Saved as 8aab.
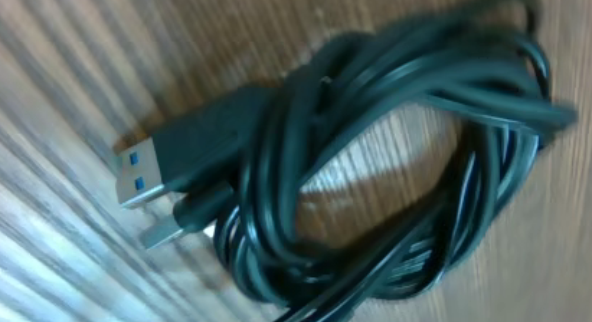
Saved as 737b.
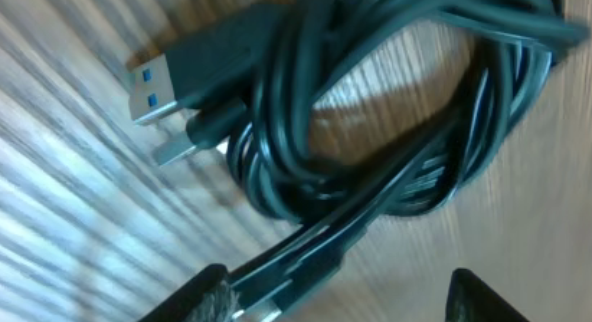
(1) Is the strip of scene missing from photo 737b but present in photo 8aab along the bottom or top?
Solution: Top
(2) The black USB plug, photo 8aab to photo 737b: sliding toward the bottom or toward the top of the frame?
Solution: Toward the top
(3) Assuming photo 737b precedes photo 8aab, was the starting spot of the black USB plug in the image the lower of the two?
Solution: No
